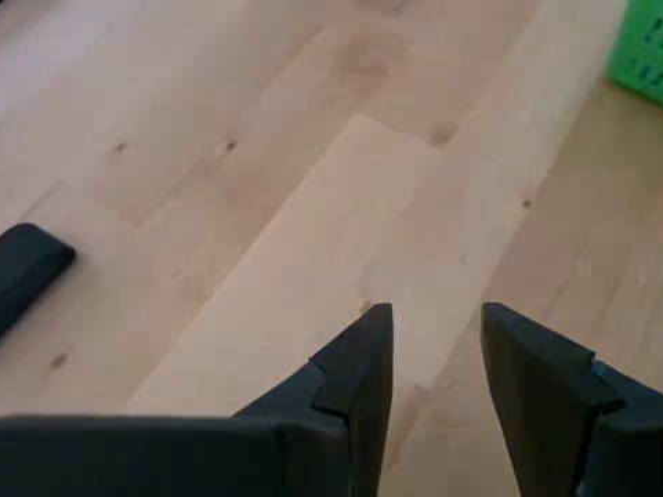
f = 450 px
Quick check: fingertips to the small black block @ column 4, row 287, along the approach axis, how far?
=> Estimated 53 millimetres.
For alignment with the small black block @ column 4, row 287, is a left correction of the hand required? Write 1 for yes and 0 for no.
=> 1
